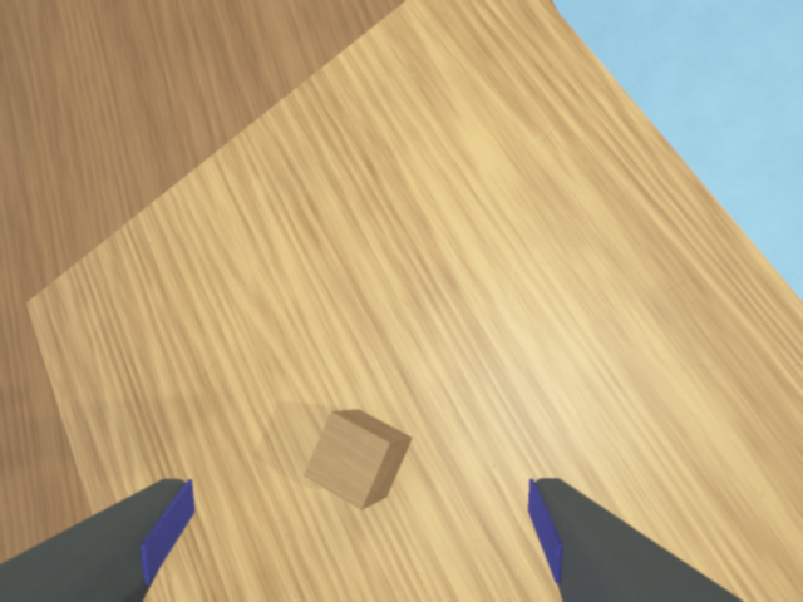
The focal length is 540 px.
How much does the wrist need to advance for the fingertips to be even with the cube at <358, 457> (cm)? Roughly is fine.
12 cm.

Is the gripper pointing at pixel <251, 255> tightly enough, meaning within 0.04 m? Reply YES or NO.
NO.

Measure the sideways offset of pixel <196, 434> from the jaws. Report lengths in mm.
Left by 113 mm.

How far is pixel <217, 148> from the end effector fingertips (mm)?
290 mm.

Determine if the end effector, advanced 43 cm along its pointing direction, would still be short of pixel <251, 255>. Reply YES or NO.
NO.

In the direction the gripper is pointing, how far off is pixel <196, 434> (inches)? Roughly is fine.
7 in.

